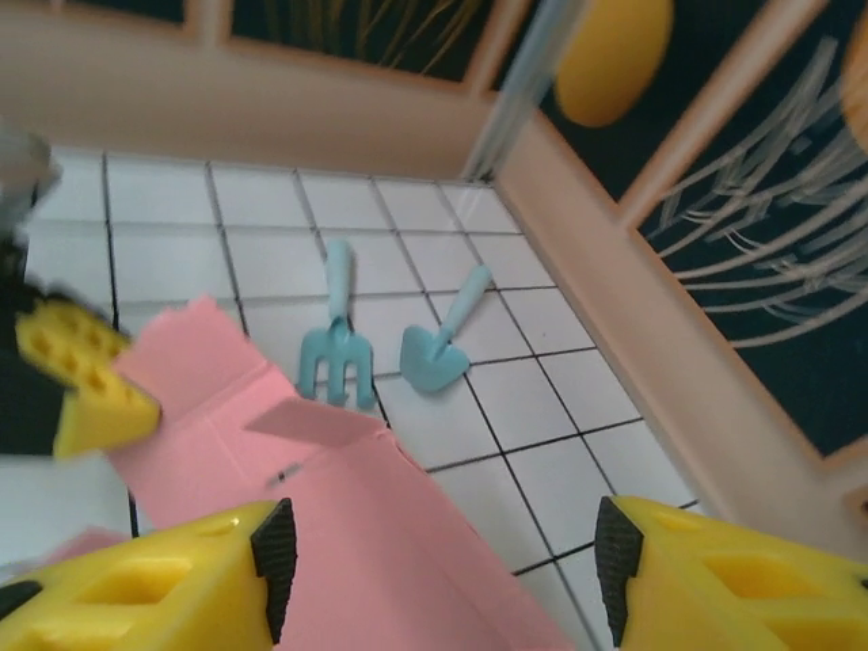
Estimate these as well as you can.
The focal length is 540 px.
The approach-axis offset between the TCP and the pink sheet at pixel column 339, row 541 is 4.0 inches.
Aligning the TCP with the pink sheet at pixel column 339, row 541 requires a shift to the left.
